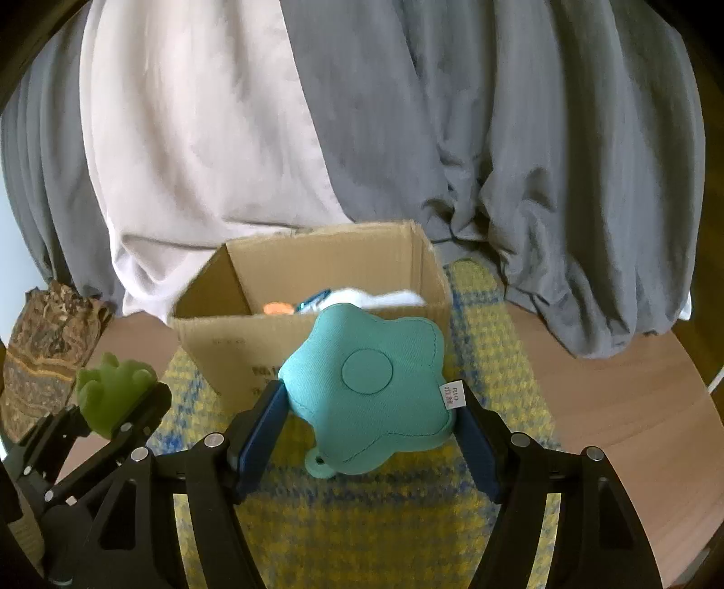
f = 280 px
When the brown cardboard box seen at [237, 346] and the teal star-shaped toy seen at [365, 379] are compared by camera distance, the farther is the brown cardboard box.
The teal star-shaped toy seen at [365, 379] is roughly 2.6 inches across.
